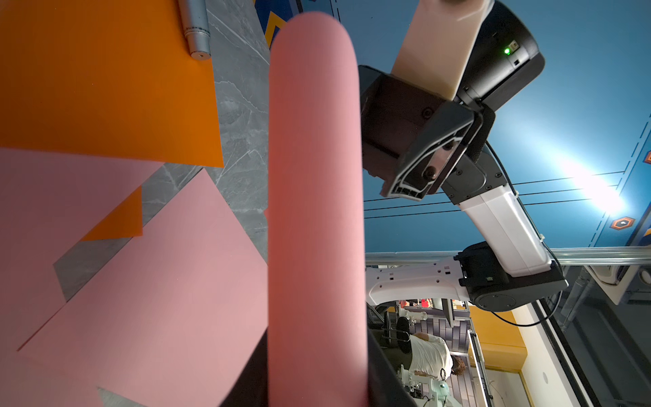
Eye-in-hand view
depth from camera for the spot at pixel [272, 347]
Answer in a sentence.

From the lens, the spot at pixel [272, 347] is about 0.06 metres away.

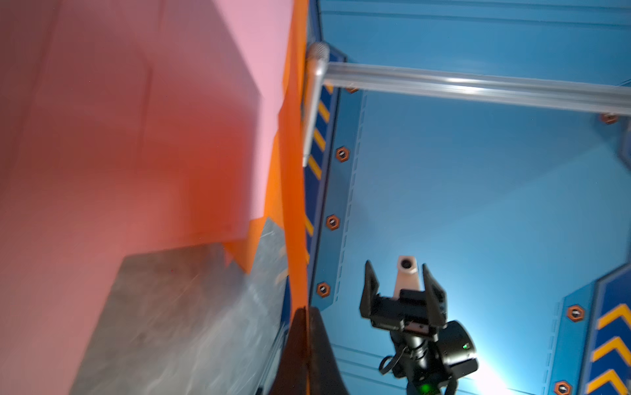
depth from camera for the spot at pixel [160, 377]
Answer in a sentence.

From the lens, the spot at pixel [160, 377] is about 0.16 metres away.

